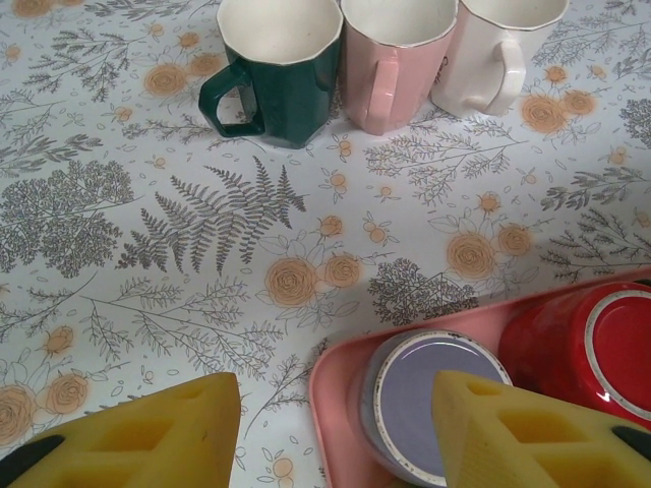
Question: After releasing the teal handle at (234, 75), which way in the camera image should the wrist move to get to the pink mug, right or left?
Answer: right

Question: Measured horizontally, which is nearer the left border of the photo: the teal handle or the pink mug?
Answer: the teal handle

